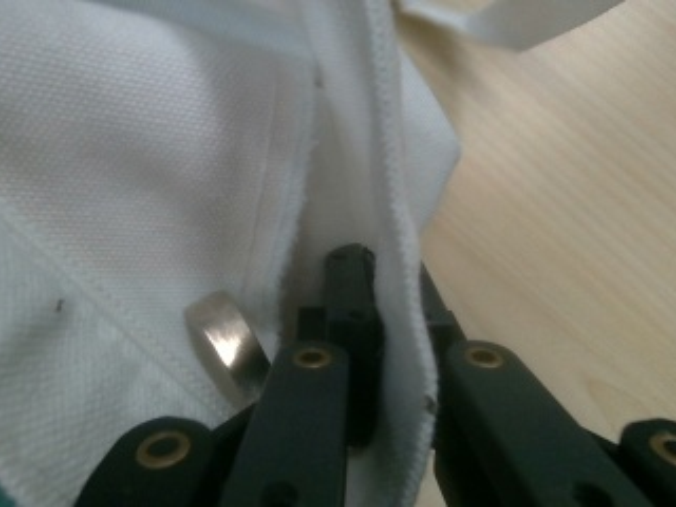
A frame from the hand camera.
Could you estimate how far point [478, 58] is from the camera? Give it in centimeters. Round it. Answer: Approximately 20 cm.
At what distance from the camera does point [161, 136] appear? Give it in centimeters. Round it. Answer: Looks like 10 cm.
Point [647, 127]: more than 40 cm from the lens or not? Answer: Nope.
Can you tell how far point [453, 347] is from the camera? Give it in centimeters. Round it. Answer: Estimated at 7 cm.
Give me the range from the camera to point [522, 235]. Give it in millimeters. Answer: About 167 mm from the camera.
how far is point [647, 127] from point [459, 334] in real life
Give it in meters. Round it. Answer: 0.20 m
